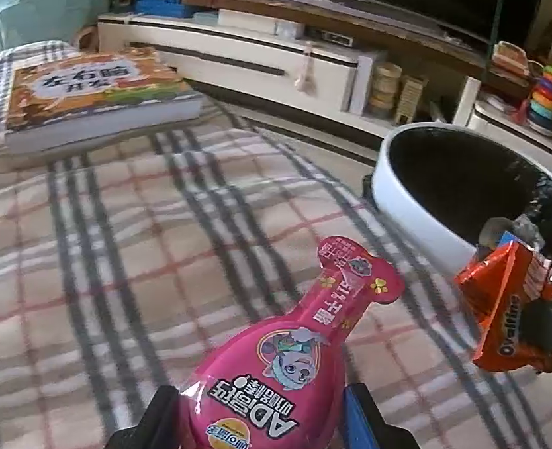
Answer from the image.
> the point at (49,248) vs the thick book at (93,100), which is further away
The thick book at (93,100)
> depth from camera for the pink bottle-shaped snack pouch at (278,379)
Roughly 107 mm
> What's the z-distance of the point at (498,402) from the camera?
Roughly 159 mm
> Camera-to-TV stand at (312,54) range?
Roughly 1329 mm
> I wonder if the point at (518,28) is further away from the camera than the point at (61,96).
Yes
